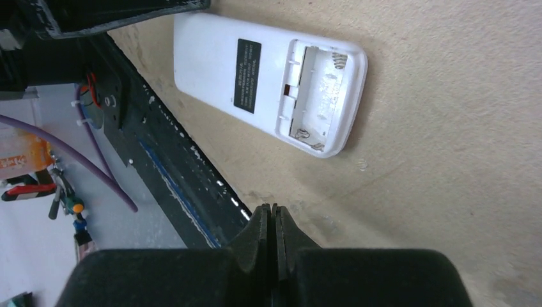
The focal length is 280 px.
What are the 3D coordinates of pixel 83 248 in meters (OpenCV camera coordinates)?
(-0.432, 0.204, 0.615)

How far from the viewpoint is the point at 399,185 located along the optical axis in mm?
130

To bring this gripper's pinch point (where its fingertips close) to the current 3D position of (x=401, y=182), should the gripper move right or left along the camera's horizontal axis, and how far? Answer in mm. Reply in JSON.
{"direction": "right", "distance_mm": 60}

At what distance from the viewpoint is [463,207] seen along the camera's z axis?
11.4 centimetres

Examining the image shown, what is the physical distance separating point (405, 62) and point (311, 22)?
0.050 metres

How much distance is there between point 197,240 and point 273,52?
0.202 metres

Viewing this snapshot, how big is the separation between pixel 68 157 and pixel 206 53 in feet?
1.768

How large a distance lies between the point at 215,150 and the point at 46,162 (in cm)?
62.0

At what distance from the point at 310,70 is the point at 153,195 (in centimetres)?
25.7

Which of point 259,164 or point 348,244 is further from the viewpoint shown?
point 259,164

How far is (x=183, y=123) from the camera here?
24.1 centimetres

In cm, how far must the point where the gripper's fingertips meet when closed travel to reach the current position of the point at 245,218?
7.4

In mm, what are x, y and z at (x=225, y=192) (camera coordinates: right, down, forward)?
(-40, 28, 223)

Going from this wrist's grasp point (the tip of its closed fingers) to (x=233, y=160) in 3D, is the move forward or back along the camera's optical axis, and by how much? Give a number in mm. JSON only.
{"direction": "forward", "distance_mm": 60}

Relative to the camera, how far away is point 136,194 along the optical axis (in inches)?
13.78

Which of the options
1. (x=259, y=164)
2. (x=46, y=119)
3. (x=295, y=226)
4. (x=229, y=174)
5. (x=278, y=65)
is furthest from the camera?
(x=46, y=119)

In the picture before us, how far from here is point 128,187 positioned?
36.0 cm

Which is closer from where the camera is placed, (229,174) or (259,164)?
(259,164)

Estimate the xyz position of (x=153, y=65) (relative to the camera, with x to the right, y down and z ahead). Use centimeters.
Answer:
(-11.0, -8.2, 24.7)

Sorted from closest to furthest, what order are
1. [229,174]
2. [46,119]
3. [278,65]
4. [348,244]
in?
[278,65] < [348,244] < [229,174] < [46,119]

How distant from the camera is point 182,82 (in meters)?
0.189

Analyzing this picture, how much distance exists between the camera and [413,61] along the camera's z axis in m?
0.111

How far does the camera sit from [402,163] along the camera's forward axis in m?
0.126

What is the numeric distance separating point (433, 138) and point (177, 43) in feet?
0.528

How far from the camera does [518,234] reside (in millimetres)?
105

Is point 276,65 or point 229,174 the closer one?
point 276,65

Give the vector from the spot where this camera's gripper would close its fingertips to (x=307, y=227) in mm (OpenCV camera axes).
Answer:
(22, 19, 29)
